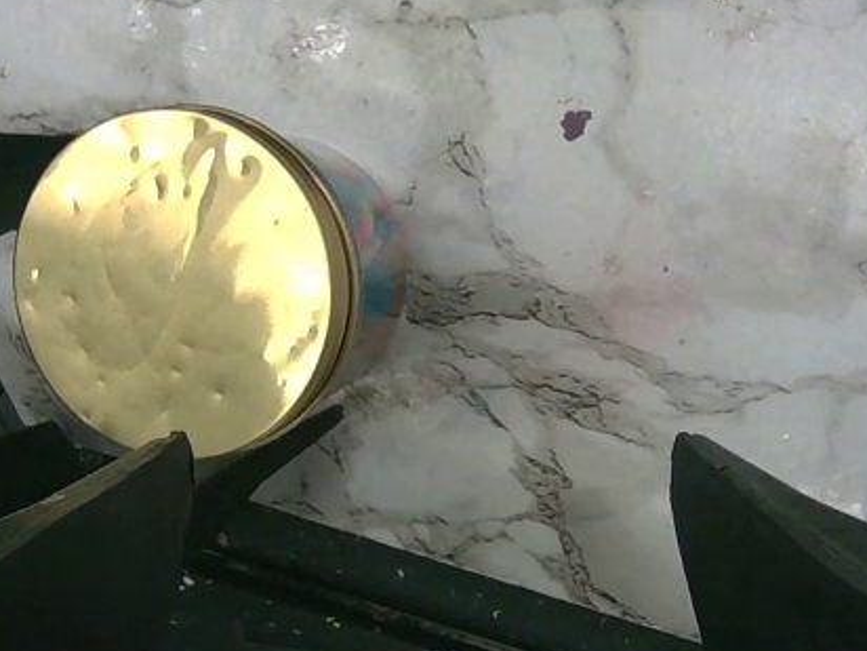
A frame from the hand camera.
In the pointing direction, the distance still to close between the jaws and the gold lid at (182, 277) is 5 centimeters.
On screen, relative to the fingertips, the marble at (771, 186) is higher.
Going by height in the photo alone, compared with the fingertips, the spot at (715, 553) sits lower.
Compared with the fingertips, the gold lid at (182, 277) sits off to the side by 6 centimeters left.
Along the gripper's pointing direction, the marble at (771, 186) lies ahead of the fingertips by 10 centimeters.
